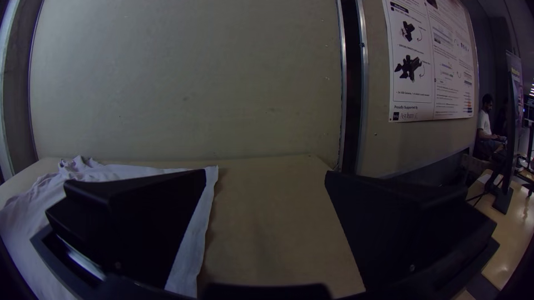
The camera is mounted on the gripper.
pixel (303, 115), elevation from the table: 4.6 inches
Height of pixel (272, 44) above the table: 13.1 inches
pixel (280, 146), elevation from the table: 0.9 inches
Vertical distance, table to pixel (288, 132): 2.7 inches
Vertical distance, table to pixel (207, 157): 0.0 inches
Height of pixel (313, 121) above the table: 3.8 inches
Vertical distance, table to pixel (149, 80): 9.7 inches
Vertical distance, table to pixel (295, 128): 3.1 inches
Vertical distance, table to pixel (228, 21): 16.1 inches
